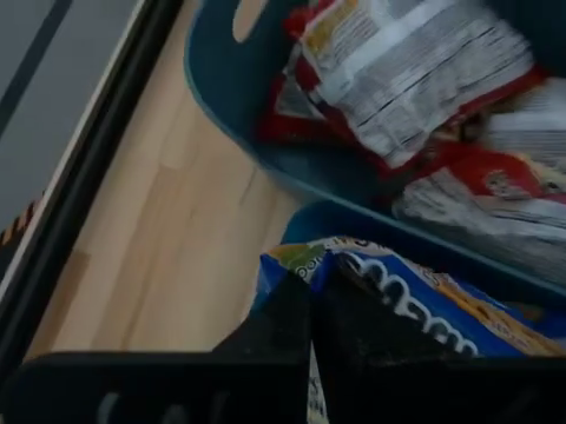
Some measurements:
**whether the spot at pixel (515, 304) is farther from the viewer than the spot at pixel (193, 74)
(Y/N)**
Y

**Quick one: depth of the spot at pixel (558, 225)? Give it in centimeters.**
~15.5 centimetres

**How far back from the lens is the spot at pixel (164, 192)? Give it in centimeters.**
~27.6 centimetres

